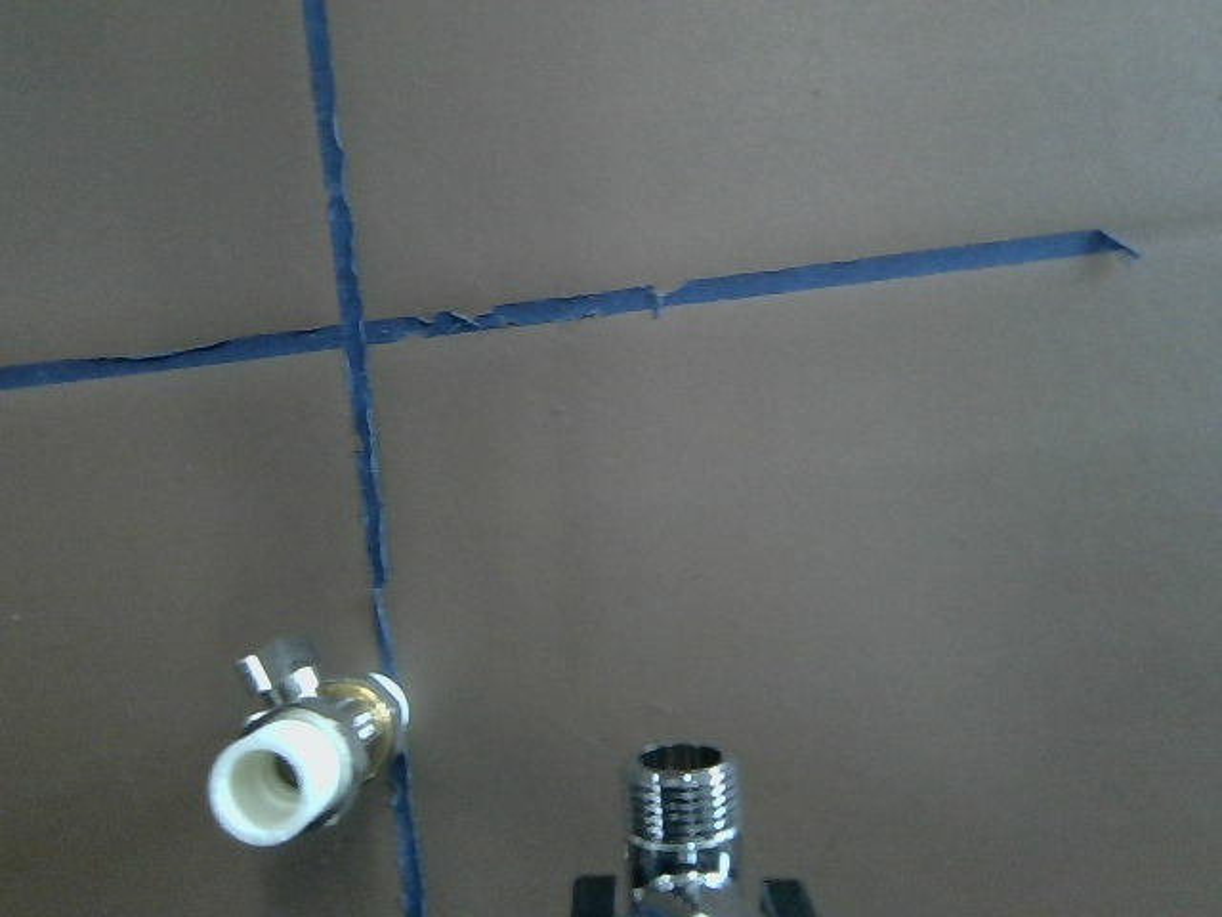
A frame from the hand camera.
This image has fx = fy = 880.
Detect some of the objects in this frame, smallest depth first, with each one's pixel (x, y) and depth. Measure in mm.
1. blue tape: [810, 277]; 357 mm
2. blue tape: [354, 342]; 365 mm

